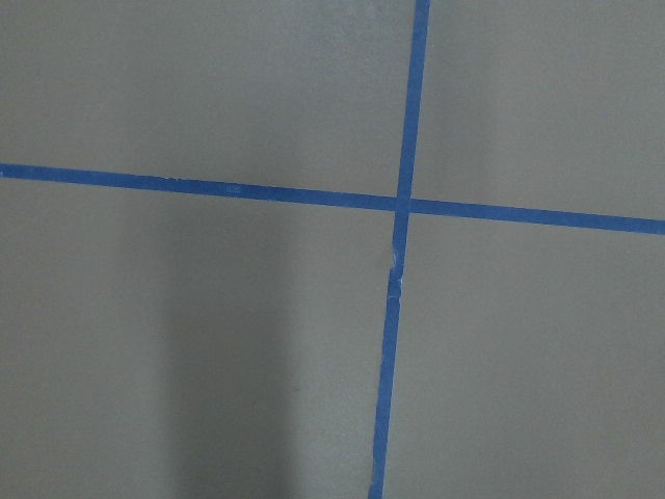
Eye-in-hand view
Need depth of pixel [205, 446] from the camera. Its depth is about 35.0 cm.
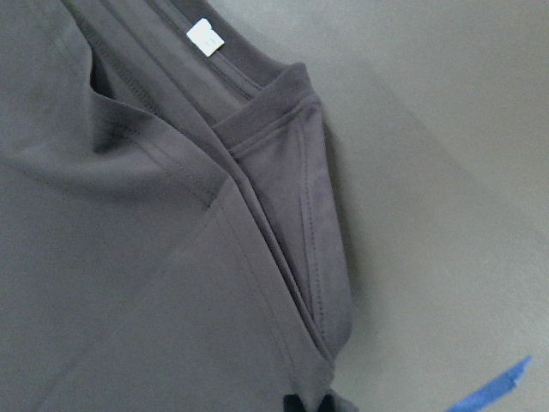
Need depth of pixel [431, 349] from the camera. Its depth is about 21.3 cm.
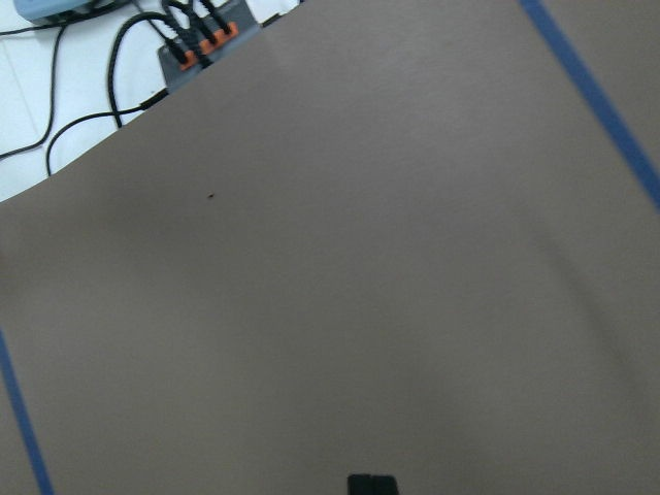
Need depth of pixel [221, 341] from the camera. Its depth is about 29.4 cm.
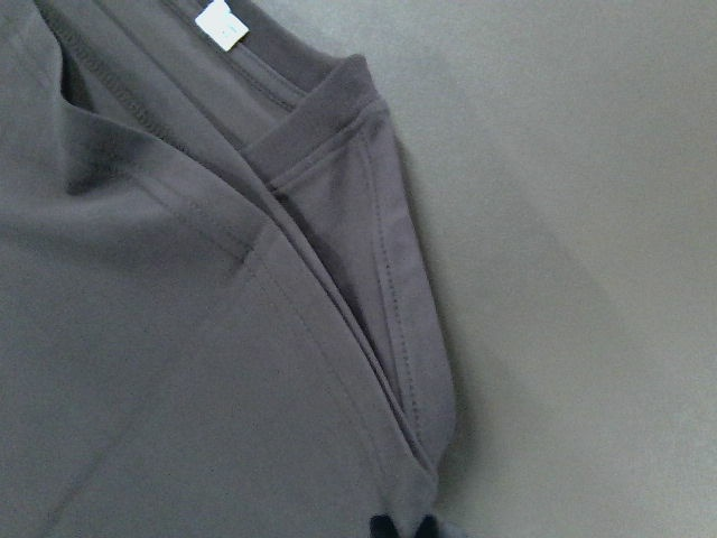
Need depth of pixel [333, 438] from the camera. Its depth is about 17.1 cm.
